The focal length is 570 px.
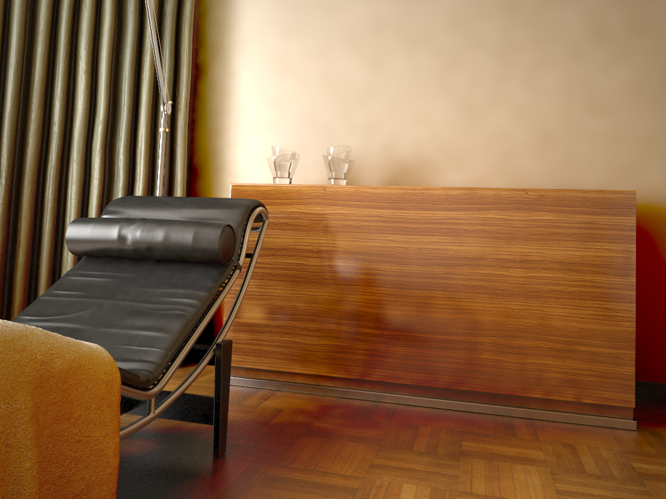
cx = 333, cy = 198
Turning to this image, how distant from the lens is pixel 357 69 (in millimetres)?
2957

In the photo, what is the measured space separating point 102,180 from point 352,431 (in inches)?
64.5

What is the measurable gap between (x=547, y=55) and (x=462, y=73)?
0.40 meters

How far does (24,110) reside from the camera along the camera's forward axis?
8.66 ft

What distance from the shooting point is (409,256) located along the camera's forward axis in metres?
2.38

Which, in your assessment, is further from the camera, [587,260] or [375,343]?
[375,343]

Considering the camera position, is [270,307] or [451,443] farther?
[270,307]

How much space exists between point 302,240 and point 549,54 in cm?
147

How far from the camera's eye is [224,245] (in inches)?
70.6

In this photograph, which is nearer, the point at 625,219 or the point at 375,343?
the point at 625,219

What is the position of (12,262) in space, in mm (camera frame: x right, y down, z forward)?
(-1455, 292, 2605)

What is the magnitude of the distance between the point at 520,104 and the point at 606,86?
38cm

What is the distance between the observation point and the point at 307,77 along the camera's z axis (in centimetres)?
302

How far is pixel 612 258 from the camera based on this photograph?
7.18 ft

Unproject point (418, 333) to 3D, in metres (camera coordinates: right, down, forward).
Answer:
(0.35, 0.56, 2.35)

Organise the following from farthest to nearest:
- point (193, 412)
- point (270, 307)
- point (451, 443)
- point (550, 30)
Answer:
point (550, 30)
point (270, 307)
point (451, 443)
point (193, 412)

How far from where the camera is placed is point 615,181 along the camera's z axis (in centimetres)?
261

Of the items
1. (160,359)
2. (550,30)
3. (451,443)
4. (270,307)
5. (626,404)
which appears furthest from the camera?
(550,30)

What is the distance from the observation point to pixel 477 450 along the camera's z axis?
1.86 m

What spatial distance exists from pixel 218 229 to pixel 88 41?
4.88 feet

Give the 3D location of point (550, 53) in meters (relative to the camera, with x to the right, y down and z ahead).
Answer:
(1.03, -0.69, 2.73)

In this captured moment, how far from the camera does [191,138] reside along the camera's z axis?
124 inches

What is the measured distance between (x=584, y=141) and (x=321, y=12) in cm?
147
